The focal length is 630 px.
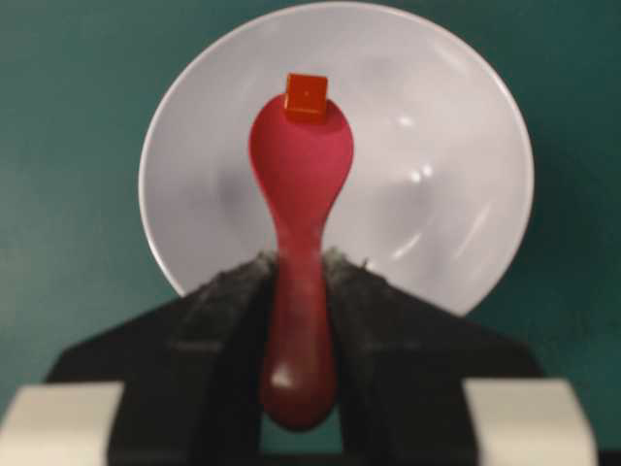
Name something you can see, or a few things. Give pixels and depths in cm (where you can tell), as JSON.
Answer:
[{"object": "spoon", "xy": [299, 194], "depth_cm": 16.8}, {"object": "red block", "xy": [306, 95]}]

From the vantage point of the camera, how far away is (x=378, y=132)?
12.36 inches

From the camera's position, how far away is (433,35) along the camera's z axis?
27.0 centimetres

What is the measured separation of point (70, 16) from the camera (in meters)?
0.374

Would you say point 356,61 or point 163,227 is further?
point 356,61

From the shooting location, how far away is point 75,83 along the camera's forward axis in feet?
1.169

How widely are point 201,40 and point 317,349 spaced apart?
27.0 cm

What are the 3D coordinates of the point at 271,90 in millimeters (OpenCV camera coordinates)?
(-17, -72, 303)

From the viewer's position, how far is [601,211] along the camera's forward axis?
0.310 metres

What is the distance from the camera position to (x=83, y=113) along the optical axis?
34.9 centimetres

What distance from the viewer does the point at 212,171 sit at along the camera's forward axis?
0.293 m

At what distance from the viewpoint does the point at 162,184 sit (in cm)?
26.2

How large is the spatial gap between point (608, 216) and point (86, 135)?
274mm

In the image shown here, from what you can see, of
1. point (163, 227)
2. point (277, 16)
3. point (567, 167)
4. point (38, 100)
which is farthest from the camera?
point (38, 100)

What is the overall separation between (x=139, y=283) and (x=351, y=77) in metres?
0.145

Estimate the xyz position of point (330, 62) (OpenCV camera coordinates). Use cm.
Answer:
(1.1, -8.5, 29.9)

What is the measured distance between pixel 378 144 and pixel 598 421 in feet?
0.530
